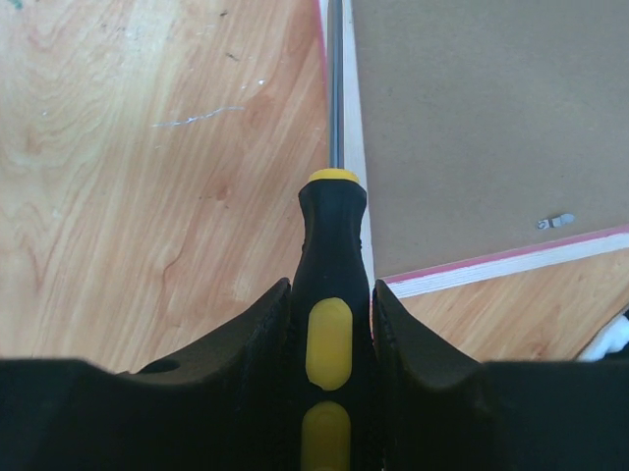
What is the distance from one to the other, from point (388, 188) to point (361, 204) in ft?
0.37

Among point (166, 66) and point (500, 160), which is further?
point (500, 160)

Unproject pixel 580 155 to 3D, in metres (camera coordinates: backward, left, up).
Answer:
(-0.245, -0.164, 0.049)

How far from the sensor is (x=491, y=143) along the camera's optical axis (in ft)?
0.76

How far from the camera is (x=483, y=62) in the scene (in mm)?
209

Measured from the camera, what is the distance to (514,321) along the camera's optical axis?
323mm

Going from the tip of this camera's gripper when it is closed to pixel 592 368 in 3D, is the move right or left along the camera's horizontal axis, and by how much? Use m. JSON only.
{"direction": "right", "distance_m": 0.016}

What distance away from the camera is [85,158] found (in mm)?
218

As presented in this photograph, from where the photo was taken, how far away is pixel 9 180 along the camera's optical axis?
0.718 feet

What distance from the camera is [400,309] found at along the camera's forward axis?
11.3cm

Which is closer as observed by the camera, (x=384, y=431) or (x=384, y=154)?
(x=384, y=431)

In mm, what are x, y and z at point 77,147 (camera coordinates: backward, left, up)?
(-215, 115, 43)

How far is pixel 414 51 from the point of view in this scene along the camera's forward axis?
0.666 feet

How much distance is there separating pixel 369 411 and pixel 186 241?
6.98 inches

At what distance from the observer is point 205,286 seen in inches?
10.48

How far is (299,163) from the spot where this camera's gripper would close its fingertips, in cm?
10.4

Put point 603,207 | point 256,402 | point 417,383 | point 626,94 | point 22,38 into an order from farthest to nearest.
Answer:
point 603,207, point 626,94, point 22,38, point 256,402, point 417,383

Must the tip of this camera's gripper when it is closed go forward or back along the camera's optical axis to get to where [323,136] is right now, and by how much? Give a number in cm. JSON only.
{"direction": "forward", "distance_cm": 7.9}

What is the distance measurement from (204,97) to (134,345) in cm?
16.7

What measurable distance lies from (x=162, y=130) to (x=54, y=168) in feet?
0.18

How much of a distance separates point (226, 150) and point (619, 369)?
0.21 meters

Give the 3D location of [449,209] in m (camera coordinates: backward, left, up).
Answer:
(-0.252, -0.083, 0.016)

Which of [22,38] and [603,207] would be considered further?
[603,207]

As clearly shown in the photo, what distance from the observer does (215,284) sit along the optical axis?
266 mm

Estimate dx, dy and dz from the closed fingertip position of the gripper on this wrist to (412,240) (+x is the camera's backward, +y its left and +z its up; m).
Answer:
(-0.112, -0.055, 0.015)

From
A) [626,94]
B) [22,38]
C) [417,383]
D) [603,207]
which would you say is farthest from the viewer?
[603,207]

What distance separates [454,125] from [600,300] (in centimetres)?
22.0
